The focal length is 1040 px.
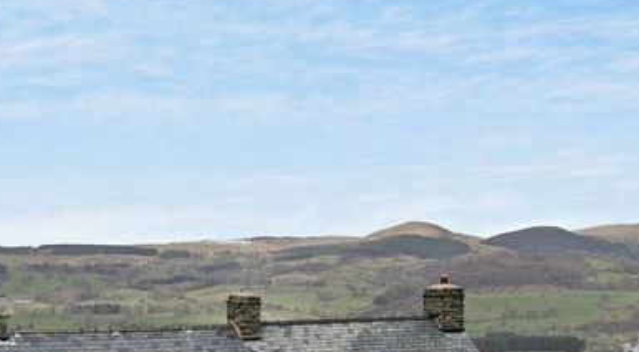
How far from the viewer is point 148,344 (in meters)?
38.7

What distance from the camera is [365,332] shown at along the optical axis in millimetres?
41760

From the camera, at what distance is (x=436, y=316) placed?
43.9 m

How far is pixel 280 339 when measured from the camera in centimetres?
4047

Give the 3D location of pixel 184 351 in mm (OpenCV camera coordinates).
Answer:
(-5063, 6585, 38682)

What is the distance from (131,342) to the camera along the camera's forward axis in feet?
127

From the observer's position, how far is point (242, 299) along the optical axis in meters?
40.6

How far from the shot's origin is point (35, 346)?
37187 millimetres

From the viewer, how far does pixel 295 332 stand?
1619 inches

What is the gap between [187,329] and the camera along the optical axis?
40.2m
